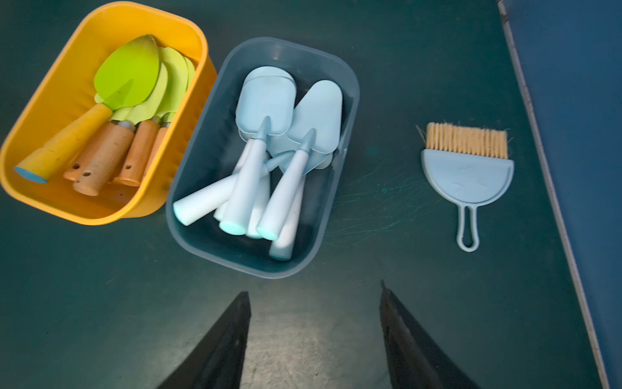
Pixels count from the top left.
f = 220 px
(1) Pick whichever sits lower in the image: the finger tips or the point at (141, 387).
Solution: The point at (141, 387)
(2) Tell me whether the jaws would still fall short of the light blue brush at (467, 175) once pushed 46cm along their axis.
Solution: No
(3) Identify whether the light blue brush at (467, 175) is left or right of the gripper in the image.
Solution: right
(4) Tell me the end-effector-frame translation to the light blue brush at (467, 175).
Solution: Right by 21.0cm, down by 3.6cm and forward by 21.4cm
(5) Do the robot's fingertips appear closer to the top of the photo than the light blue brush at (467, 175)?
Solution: No
